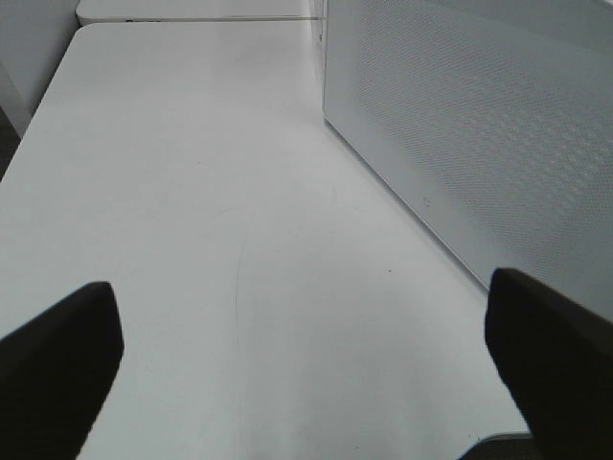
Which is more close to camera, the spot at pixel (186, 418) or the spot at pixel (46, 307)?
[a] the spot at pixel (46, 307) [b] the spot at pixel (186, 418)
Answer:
b
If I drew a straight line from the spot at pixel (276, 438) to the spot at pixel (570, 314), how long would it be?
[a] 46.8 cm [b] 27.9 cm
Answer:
b
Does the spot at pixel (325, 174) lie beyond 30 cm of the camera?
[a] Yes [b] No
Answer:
a
